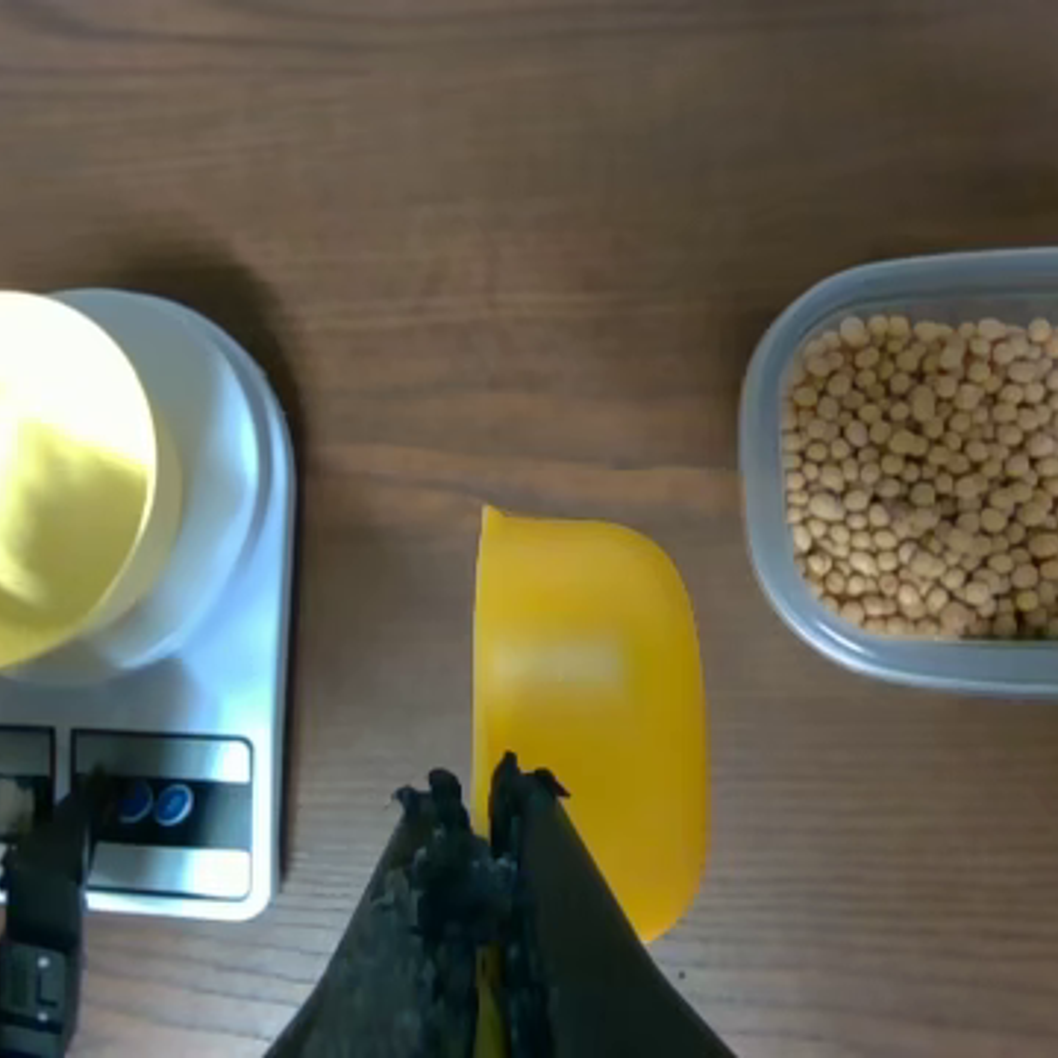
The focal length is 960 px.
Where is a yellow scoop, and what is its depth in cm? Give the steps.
Position in the image: (586, 671)
Edges: (474, 724), (703, 724)
Size in the image = 703 - 474 = 229 px
True size ≈ 2.8 cm
Distance from the camera = focal length * true size / size in the image = 960 * 2.8 / 229 = 11.7 cm
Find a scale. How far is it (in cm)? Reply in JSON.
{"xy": [148, 703], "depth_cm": 32.9}
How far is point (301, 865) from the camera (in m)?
0.33
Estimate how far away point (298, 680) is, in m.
0.34
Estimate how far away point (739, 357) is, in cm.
34.2
